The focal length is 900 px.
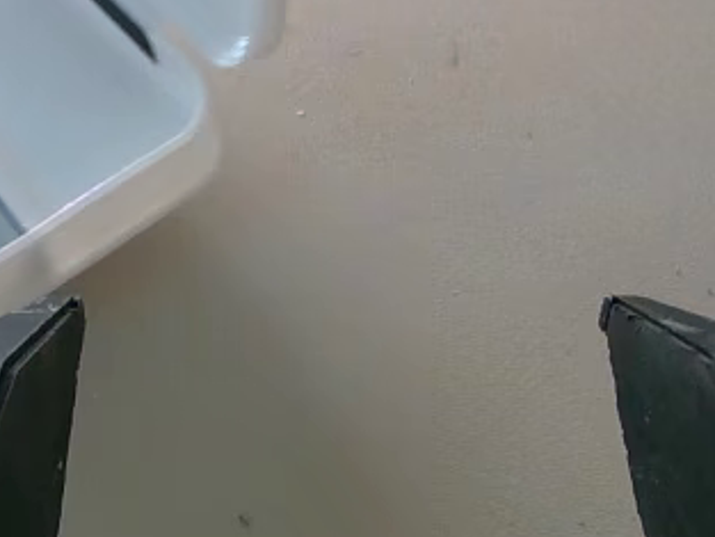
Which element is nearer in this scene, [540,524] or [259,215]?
[540,524]

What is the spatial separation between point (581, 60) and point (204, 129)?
0.104m

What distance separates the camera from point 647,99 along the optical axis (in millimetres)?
232

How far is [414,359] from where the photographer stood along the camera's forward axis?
0.599 ft

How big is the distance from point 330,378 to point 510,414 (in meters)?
0.035

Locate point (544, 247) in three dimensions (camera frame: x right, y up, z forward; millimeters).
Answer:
(40, 4, 201)

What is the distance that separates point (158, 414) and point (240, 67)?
10.2 centimetres

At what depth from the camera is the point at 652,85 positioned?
0.770 ft

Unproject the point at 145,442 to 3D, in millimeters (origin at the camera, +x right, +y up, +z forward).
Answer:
(-41, -33, 169)

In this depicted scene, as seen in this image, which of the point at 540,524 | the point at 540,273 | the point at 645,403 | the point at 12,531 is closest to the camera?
the point at 12,531

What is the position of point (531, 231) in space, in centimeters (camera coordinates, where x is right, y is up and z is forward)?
(3.8, 0.8, 20.4)

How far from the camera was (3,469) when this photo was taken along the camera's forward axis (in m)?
0.088

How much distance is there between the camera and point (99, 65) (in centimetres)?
22.1

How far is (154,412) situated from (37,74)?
0.323 ft

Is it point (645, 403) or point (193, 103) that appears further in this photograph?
point (193, 103)

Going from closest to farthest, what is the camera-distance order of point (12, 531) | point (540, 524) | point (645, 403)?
1. point (12, 531)
2. point (645, 403)
3. point (540, 524)

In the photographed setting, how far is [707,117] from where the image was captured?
8.97 inches

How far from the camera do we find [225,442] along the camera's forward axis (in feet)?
0.557

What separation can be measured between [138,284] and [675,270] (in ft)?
0.377

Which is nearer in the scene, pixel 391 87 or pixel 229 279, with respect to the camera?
pixel 229 279

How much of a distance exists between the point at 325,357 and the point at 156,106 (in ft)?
0.250

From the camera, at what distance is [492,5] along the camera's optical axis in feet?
0.829

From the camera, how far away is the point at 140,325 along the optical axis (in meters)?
0.185
